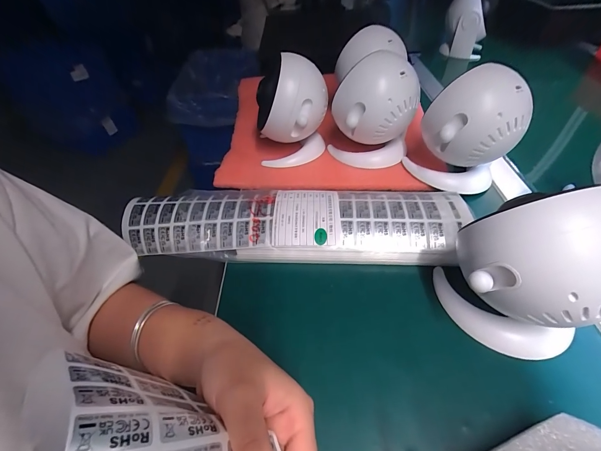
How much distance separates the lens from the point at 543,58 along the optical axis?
2.630 ft

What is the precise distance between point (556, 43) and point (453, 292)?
867 millimetres

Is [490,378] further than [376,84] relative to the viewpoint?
No

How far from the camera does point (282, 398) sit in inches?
7.27

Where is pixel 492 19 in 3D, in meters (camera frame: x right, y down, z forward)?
(0.610, -0.652, 0.962)

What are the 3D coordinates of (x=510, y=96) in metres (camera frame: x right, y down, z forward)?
(0.220, -0.135, 0.319)

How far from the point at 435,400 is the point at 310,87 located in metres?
0.360

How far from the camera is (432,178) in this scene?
40.7cm

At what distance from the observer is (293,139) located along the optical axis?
0.436 m

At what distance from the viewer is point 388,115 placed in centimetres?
37.3

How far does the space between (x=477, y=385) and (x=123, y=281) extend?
34.7cm

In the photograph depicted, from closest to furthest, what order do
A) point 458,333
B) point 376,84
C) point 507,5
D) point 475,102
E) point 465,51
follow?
point 458,333
point 475,102
point 376,84
point 465,51
point 507,5

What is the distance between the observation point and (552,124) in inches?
34.84

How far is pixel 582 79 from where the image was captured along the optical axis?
0.799 m

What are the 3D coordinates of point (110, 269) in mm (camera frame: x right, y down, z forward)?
(-196, 46, 313)

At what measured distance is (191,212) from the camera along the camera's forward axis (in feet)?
1.191

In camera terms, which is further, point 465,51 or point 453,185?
point 465,51

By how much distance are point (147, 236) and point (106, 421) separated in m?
0.253

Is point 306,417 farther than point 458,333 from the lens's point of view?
No

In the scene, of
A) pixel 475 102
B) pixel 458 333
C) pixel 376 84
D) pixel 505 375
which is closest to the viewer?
pixel 505 375

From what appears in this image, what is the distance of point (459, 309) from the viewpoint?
284 millimetres

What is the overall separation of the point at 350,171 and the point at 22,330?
0.373 meters

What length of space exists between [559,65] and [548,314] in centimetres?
93.6
